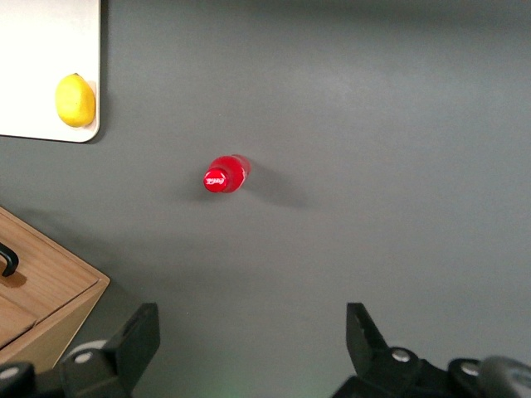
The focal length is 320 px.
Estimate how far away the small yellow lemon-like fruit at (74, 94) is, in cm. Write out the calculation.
Real size ≈ 8.1 cm
Endpoints: (72, 74), (77, 126)
Size in the image = √((77 − 72)² + (126 − 74)²) = 52 px
Distance = focal length × real size ÷ size in the image = 320 × 8.1 ÷ 52 = 49.8 cm
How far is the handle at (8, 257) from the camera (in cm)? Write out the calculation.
Real size ≈ 3.8 cm
Endpoints: (8, 248), (10, 274)
Size in the image = √((10 − 8)² + (274 − 248)²) = 26 px
Distance = focal length × real size ÷ size in the image = 320 × 3.8 ÷ 26 = 46.8 cm
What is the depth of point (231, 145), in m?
0.554
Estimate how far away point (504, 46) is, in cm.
52.5
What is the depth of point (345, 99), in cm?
54.0
